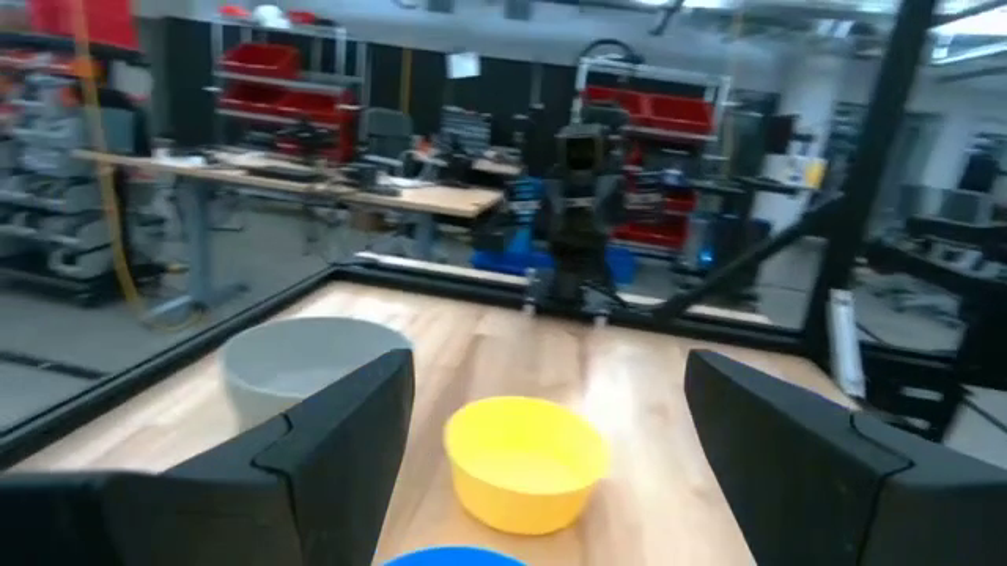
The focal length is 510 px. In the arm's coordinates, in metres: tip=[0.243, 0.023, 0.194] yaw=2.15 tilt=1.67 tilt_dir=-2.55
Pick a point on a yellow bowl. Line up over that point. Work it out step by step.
Yellow bowl: pixel (526, 450)
Spot straight below the gripper: below the image
Gap right in the image ≈ 0.030 m
Gap up in the image ≈ 0.272 m
Image right, in the arm's axes = (cos(yaw), sin(yaw)) = (cos(2.15), sin(2.15)) = (-0.547, 0.837)
Image up, in the arm's axes = (-sin(yaw), cos(yaw)) = (-0.837, -0.547)
Move = gap right × image right + gap up × image up = 0.030 × (-0.547, 0.837) + 0.272 × (-0.837, -0.547) = (-0.244, -0.124) m
Target = tip + move = (0.243, 0.023) + (-0.244, -0.124) = (-0.001, -0.101) m
Length of the move = √((-0.244)² + (-0.124)²) = 0.274 m
Already lined up (within 0.02 m)? 0.274 ≥ 0.02, so no
